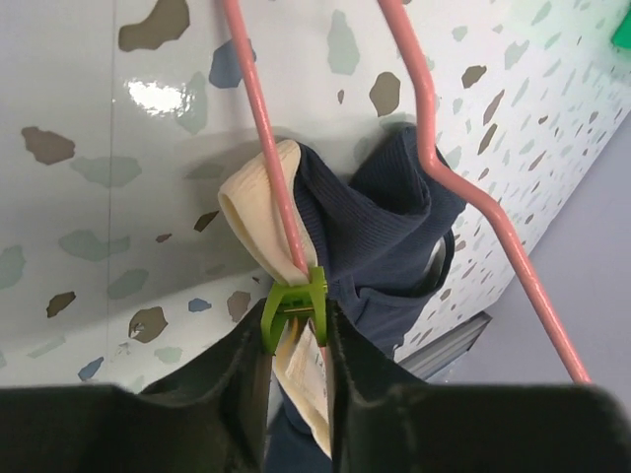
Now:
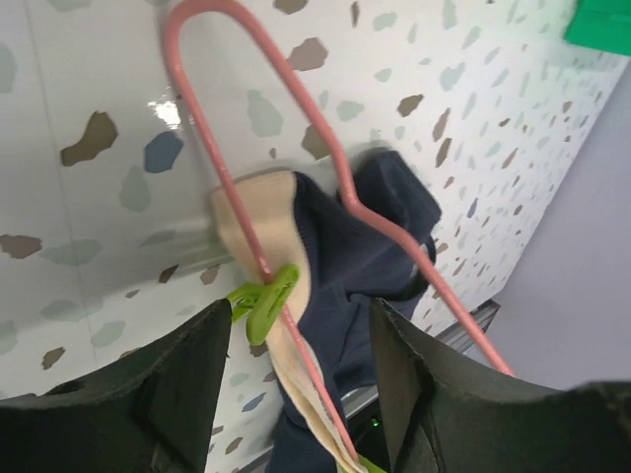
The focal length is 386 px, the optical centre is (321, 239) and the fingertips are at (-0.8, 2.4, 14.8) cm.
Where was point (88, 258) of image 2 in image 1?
[123, 181]
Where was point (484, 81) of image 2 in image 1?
[539, 68]
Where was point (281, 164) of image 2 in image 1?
[344, 112]
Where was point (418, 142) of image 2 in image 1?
[470, 121]
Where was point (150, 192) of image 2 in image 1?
[208, 111]
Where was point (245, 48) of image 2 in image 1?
out of view
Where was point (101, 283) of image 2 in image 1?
[132, 217]
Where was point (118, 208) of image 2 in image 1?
[171, 122]
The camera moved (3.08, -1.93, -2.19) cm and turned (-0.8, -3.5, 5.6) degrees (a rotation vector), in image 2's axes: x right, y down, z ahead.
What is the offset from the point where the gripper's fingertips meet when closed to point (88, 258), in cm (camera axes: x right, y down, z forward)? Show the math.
Match in image 1: (123, 181)
Lens distortion: small
Without the rotation = (123, 181) rotated by (0.8, 3.5, -5.6) degrees = (147, 195)
Parallax in y = 195 - 258 = -63 px
Pixels from centre = 195 - 239 = -44 px
Depth = (focal length * move down - pixels from centre * move ahead) / parallax = (386 * (-1.93) - (-44) * (-2.19)) / (-63) = (-744.98 - 96.36) / (-63) = -841.34 / (-63) = 13.4 cm
Right of the camera ≈ -8.3 cm
Down from the camera ≈ 0.7 cm
From the fingertips = (right, down, depth) - fingertips = (-8.3, 0.7, 13.4) - (-0.8, 2.4, 14.8) = (-7.5, -1.7, -1.4) cm
Between the fingers? no
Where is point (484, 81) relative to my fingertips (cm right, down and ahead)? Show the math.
Match in image 1: (539, 68)
Lens distortion: small
Without the rotation = (539, 68) rotated by (0.8, 3.5, -5.6) degrees = (554, 33)
Parallax in x = 554 - 484 = 70 px
Pixels from centre = 554 - 321 = 233 px
Depth = (focal length * move right - pixels from centre * move ahead) / parallax = (386 * 3.08 - 233 * (-2.19)) / 70 = (1188.88 - (-510.27)) / 70 = 1699.15 / 70 = 24.3 cm
Right of the camera ≈ 10.4 cm
Down from the camera ≈ -10.1 cm
From the fingertips = (right, down, depth) - fingertips = (10.4, -10.1, 24.3) - (-0.8, 2.4, 14.8) = (11.2, -12.5, 9.5) cm
Between the fingers? no
